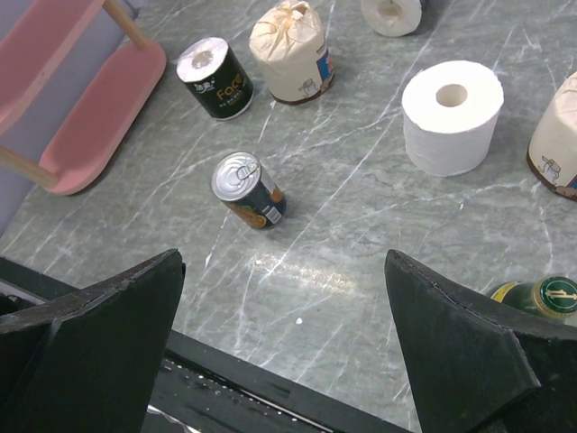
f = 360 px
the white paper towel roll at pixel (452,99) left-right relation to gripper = Right
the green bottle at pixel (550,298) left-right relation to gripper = Right
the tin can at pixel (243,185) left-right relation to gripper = Left
